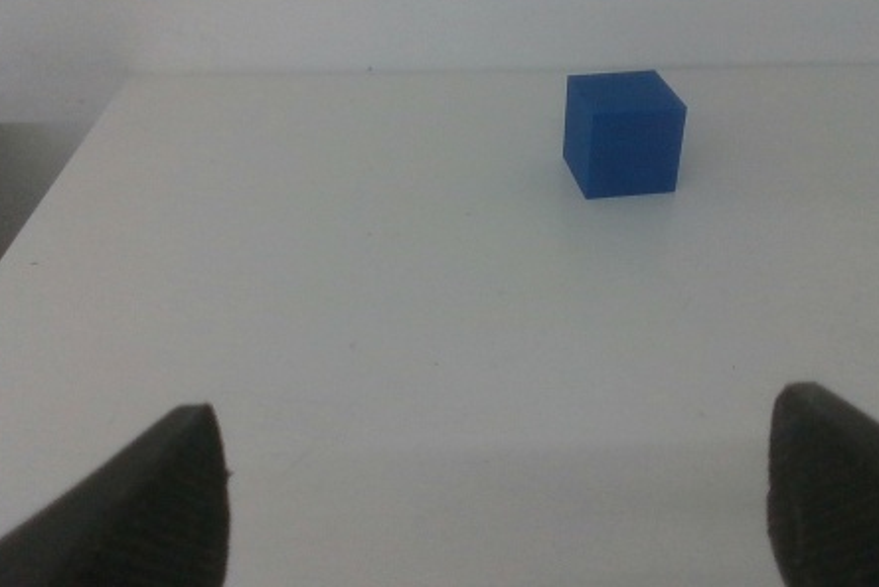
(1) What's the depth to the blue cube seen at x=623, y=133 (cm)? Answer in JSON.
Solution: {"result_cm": 46.2}
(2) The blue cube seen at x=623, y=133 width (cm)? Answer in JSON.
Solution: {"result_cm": 6.6}
